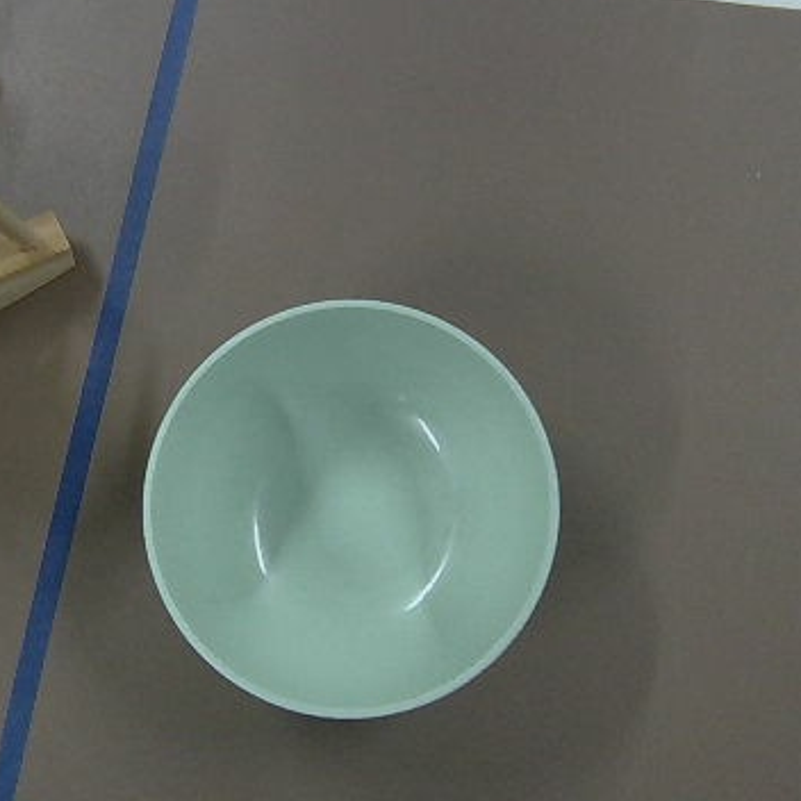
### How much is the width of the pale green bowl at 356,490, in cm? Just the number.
13.1

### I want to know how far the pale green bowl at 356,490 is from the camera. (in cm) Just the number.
38.8

